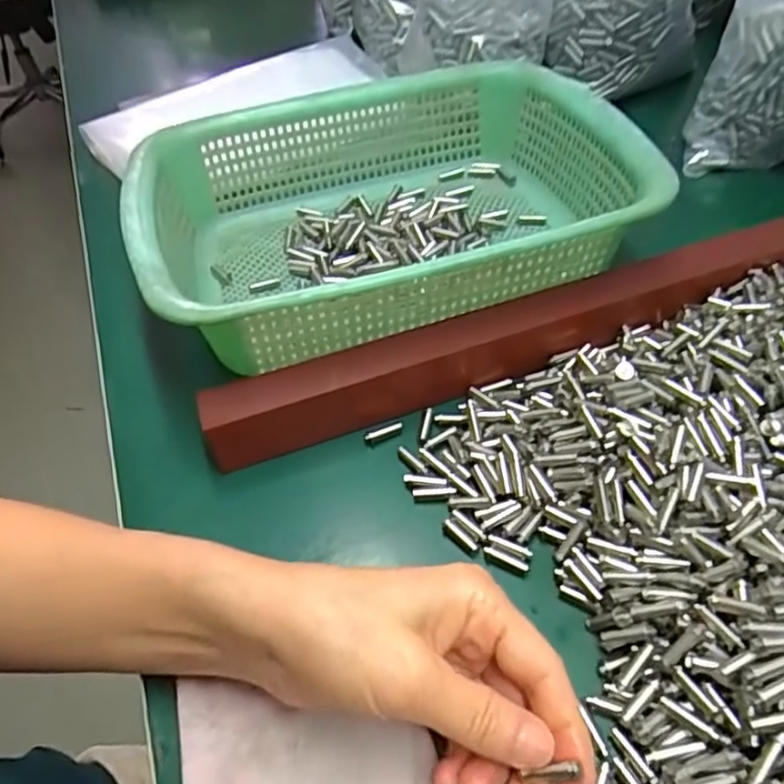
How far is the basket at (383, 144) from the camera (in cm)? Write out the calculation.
Edges: (133, 274), (642, 130)
Actual size ~ 33.8 cm
Size in the image = sqrt((642 - 133)**2 + (274 - 130)**2) = 529 px
Focal length ~ 640 px
Depth = focal length * actual size / size in the image = 640 * 33.8 / 529 = 40.9 cm
